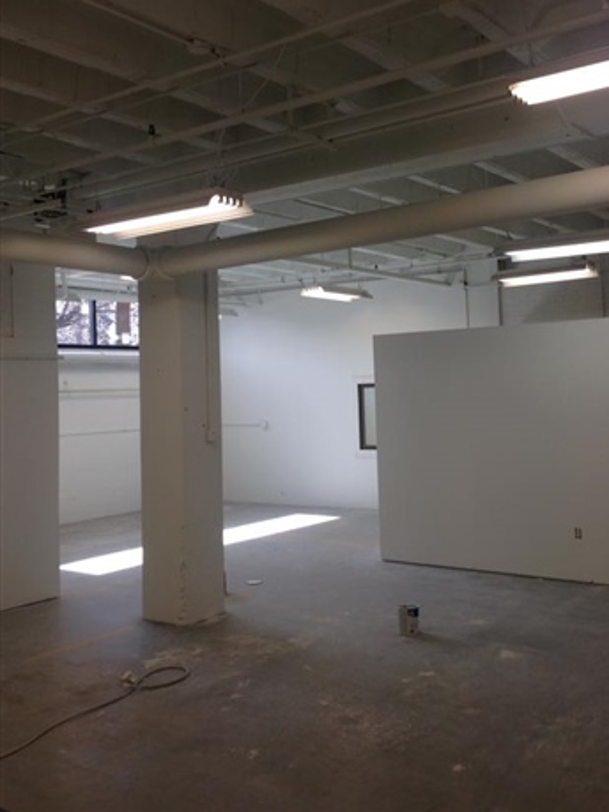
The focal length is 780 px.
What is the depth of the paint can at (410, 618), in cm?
496.9
